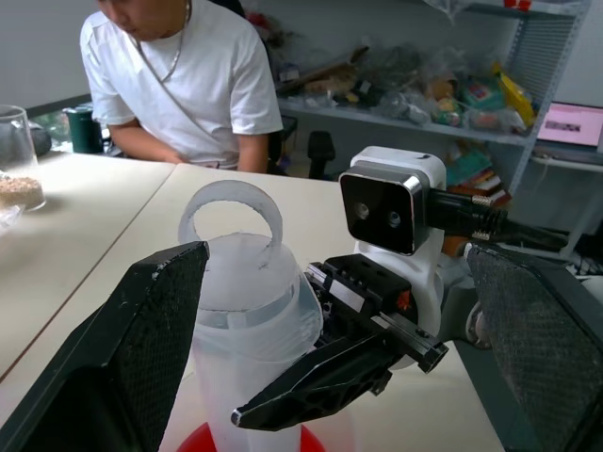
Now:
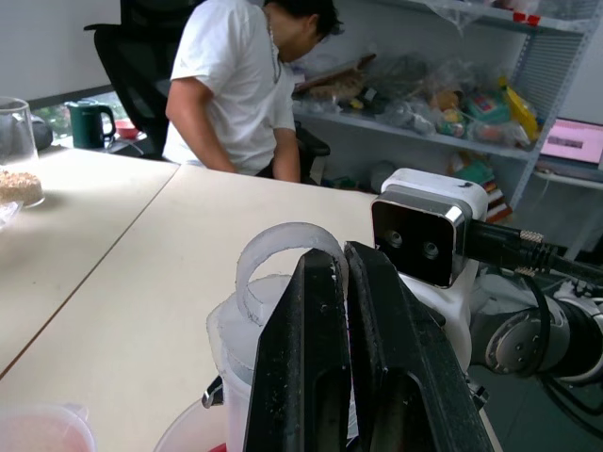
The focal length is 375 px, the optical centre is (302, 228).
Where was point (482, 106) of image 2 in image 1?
[477, 94]
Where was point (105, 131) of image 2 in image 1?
[104, 136]
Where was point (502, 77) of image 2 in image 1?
[496, 64]
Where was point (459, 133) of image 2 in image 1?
[455, 121]
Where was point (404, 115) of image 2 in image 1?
[399, 106]
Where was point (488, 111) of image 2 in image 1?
[483, 98]
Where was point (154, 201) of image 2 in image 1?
[151, 200]
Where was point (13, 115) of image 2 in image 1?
[12, 122]
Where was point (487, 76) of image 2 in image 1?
[481, 64]
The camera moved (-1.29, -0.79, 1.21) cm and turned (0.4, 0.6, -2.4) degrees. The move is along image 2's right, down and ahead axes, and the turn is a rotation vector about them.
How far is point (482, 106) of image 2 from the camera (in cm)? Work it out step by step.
Match in image 1: (477, 94)
Lens distortion: small
Corrected for the turn = (477, 94) rotated by (-0.4, -0.6, 2.4) degrees = (477, 105)
Parallax in x = 477 - 482 = -5 px, too small to triangulate
Depth by eye ~ 136.5 cm
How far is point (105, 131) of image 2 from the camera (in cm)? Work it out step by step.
Match in image 1: (104, 136)
Lens distortion: small
Corrected for the turn = (104, 136) rotated by (-0.4, -0.6, 2.4) degrees = (103, 130)
Parallax in x = 103 - 105 = -2 px, too small to triangulate
Depth by eye ~ 135.1 cm
